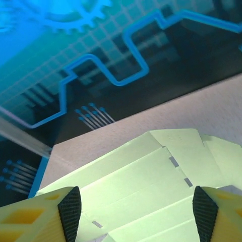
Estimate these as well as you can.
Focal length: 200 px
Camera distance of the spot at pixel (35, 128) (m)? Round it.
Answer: 0.90
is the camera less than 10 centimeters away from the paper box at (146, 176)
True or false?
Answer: False
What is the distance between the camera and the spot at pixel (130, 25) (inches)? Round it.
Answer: 20
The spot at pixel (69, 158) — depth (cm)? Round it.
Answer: 85
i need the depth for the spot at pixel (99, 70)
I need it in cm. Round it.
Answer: 63
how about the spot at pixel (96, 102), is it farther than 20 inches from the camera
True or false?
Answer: True
